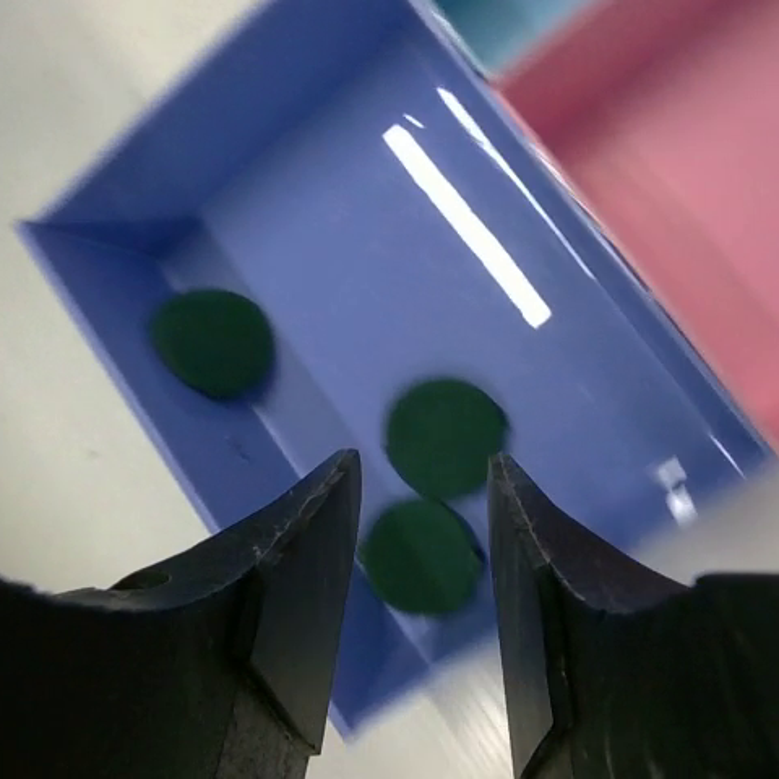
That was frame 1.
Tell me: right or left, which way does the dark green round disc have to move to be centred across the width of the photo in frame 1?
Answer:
right
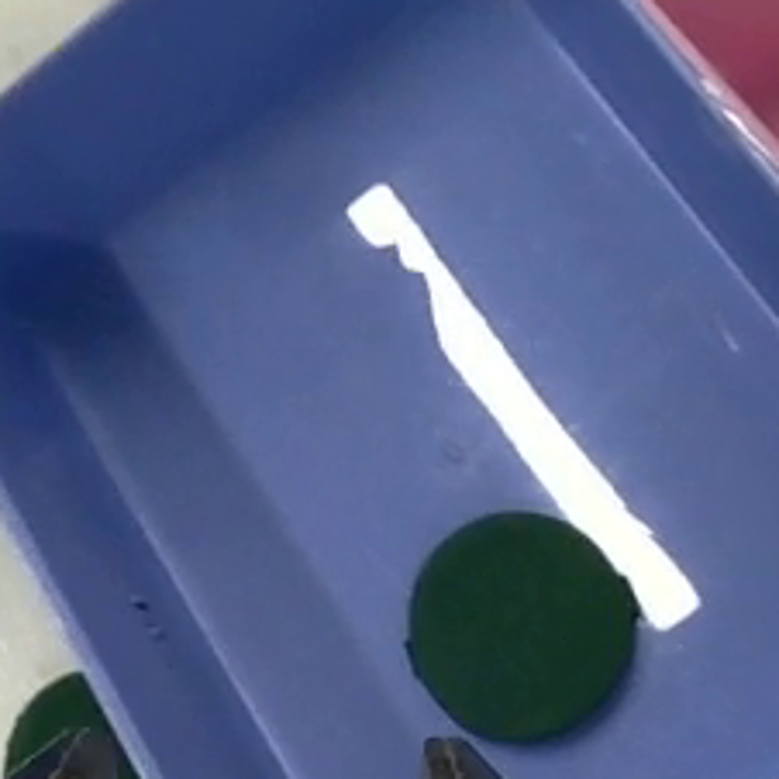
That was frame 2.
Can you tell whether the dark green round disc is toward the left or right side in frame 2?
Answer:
right
